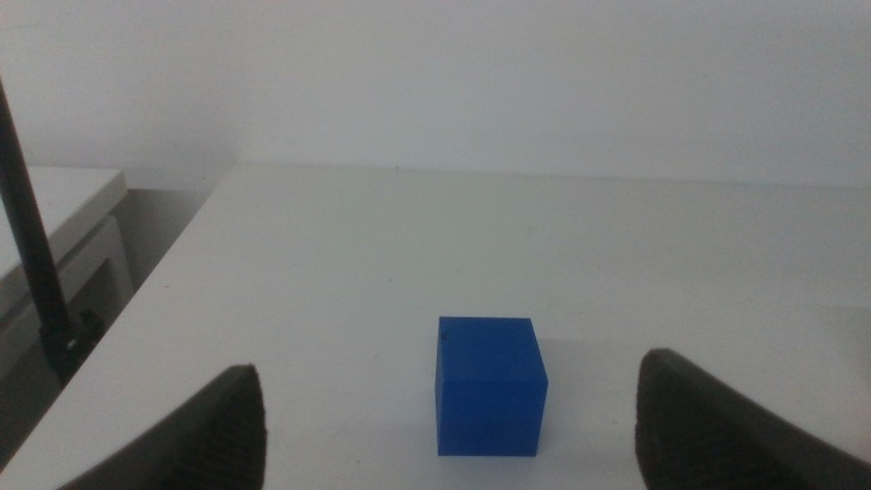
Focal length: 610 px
If we only count the gripper's forward direction, how far is the dark thin pole at [36, 252] from the fingertips?
Answer:
30.5 cm.
Along the approach direction, how far must the gripper still advance to reach the blue cube at [490, 385]?
Answer:
14.2 cm.
How far apart sideways are the gripper tips and the blue cube at [490, 385], and in what direction?
Answer:
Right by 2.1 cm.
So is the dark thin pole at [36, 252] left of the fingers, or right of them?
Answer:
Left.
